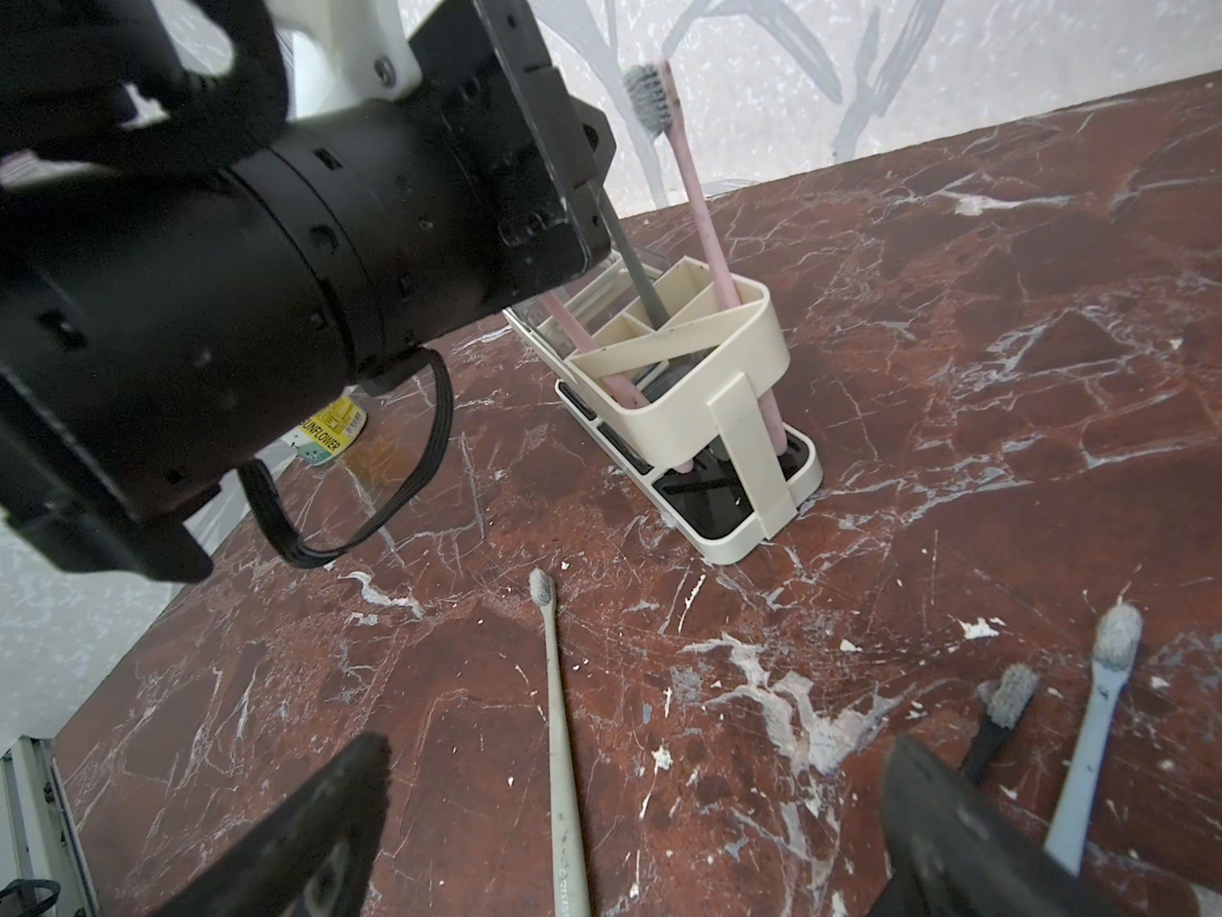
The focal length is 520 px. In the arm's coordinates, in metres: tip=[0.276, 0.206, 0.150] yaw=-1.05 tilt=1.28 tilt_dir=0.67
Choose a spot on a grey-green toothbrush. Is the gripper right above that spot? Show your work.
Grey-green toothbrush: at (555, 714)
Spot straight below the gripper: (805, 882)
Gap right in the image ~ -0.109 m
Gap up in the image ~ 0.068 m
Image right, in the arm's axes = (cos(yaw), sin(yaw)) = (cos(-1.05), sin(-1.05)) = (0.498, -0.867)
Image up, in the arm's axes = (-sin(yaw), cos(yaw)) = (0.867, 0.498)
Move = gap right * image right + gap up * image up = -0.109 * (0.498, -0.867) + 0.068 * (0.867, 0.498) = (0.005, 0.128) m
New position = tip + move = (0.276, 0.206) + (0.005, 0.128) = (0.281, 0.334) m
Length of the move = sqrt(0.005**2 + 0.128**2) = 0.128 m
Lined up (within 0.02 m)? 0.128 >= 0.02, so no
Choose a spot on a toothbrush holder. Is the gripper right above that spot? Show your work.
Toothbrush holder: at (738, 413)
Spot straight below the gripper: (805, 882)
Gap right in the image ~ 0.023 m (measured parallel to the ground, though from here the point appears left of the landing spot)
Gap up in the image ~ 0.138 m
Image right, in the arm's axes = (cos(yaw), sin(yaw)) = (cos(-1.05), sin(-1.05)) = (0.498, -0.867)
Image up, in the arm's axes = (-sin(yaw), cos(yaw)) = (0.867, 0.498)
Move = gap right * image right + gap up * image up = 0.023 * (0.498, -0.867) + 0.138 * (0.867, 0.498) = (0.131, 0.049) m
New position = tip + move = (0.276, 0.206) + (0.131, 0.049) = (0.407, 0.255) m
Length of the move = sqrt(0.131**2 + 0.049**2) = 0.140 m
Lined up (within 0.02 m)? 0.140 >= 0.02, so no
